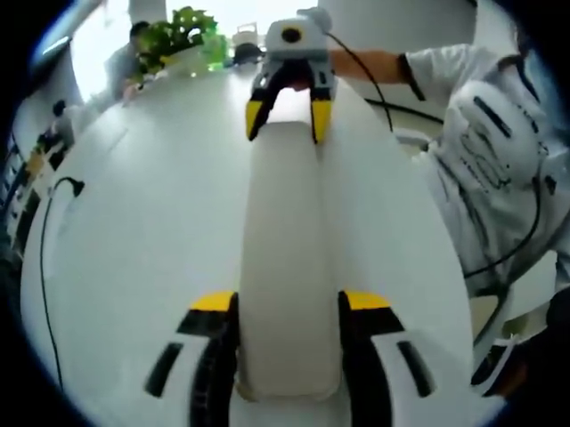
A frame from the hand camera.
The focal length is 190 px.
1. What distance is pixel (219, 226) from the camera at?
roughly 15 cm
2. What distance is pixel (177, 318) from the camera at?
roughly 11 cm
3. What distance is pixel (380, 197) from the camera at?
roughly 18 cm
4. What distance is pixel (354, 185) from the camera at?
roughly 18 cm
